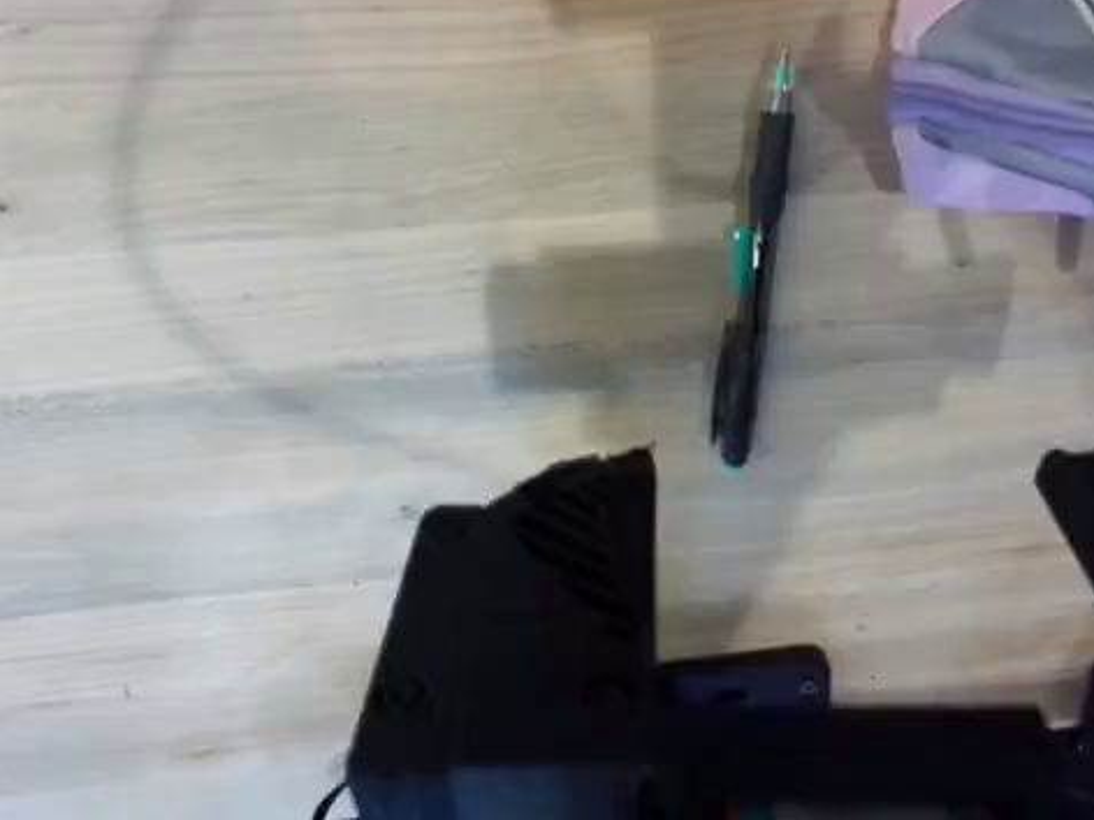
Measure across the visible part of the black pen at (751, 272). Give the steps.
Actual size ~ 14.1 cm
Endpoints: (726, 461), (782, 54)
Size in pixels = sqrt((782 - 726)**2 + (461 - 54)**2) = 411 px
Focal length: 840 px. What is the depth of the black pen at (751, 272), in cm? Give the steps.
Depth = focal length * actual size / size in pixels = 840 * 14.1 / 411 = 28.8 cm
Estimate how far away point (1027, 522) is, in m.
0.356
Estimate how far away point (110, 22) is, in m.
0.247
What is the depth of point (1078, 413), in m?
0.336
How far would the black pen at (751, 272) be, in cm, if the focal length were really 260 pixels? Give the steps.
Depth = focal length * actual size / size in pixels = 260 * 14.1 / 411 = 8.9 cm
